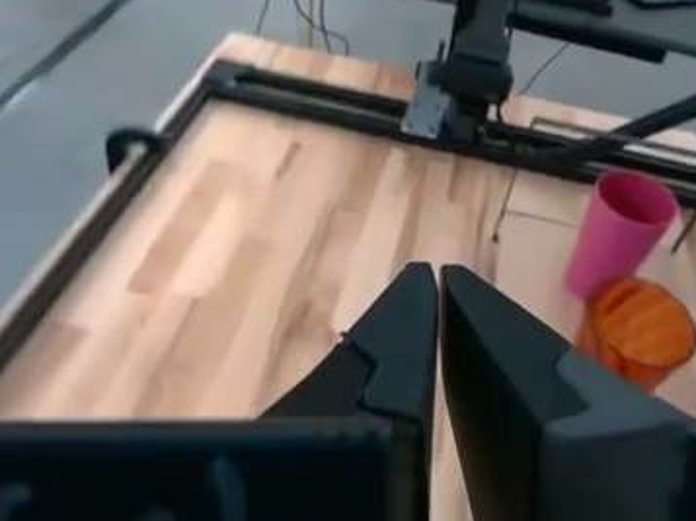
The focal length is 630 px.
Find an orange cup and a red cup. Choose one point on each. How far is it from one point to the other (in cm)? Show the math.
Orange cup: pixel (636, 332), depth: about 51.8 cm
Red cup: pixel (601, 254), depth: about 63.4 cm
Difference across the image: about 5.2 cm
Depth difference = 63.4 - 51.8 = 11.6 cm
Total distance = sqrt(difference across the image^2 + depth difference^2) = sqrt(5.2^2 + 11.6^2) = 12.7 cm
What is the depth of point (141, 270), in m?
0.68
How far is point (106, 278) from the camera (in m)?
0.67
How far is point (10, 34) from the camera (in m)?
2.41
